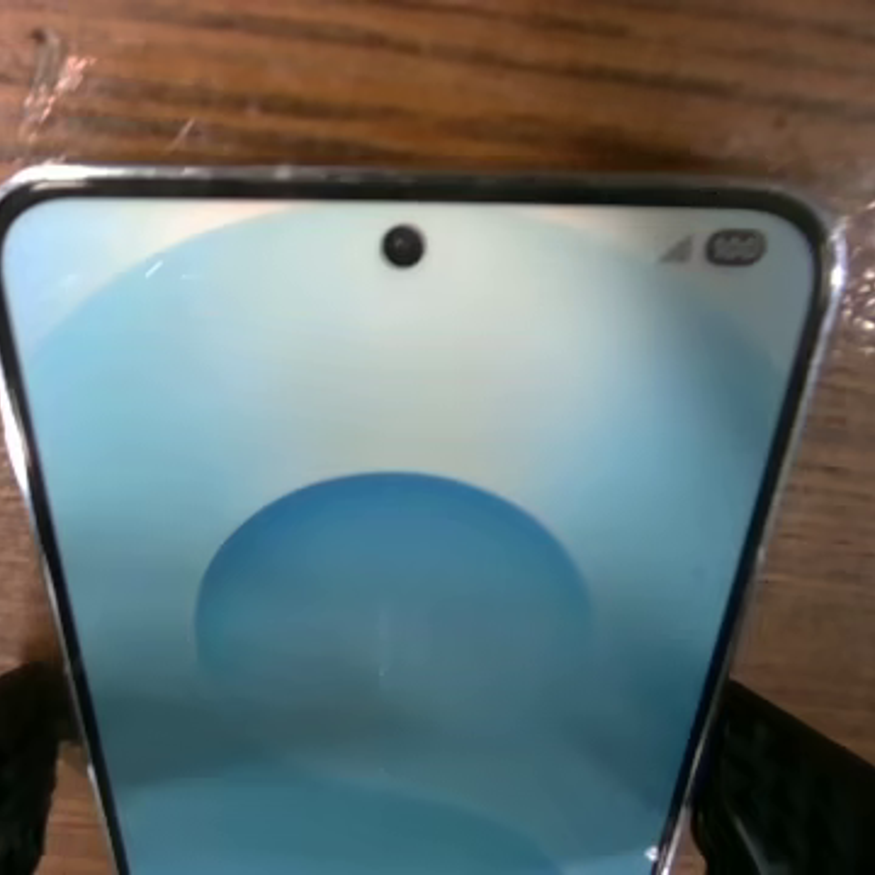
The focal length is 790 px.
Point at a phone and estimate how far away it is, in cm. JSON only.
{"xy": [404, 399], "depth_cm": 7.0}
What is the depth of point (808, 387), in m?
0.078
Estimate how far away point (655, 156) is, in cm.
6.8
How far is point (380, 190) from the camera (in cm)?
6.6
